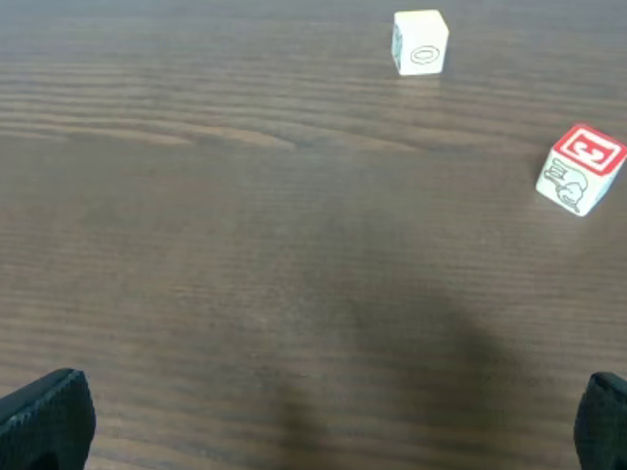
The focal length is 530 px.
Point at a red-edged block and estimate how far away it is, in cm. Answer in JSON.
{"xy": [583, 145], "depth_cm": 27.0}
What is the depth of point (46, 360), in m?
0.228
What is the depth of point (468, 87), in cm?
35.1
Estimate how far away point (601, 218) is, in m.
0.277
